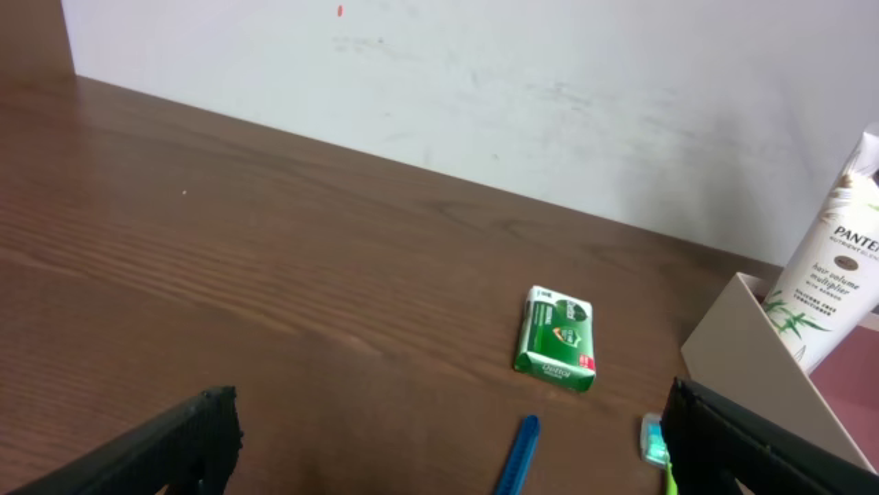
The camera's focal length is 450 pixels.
Question: Considering the tube and the box near [822, 406], which is closer to the gripper's fingertip position?
Answer: The box.

Question: To bring the box near [822, 406] to the green packet, is the motion to the right or to the left in the image?
Answer: Left.

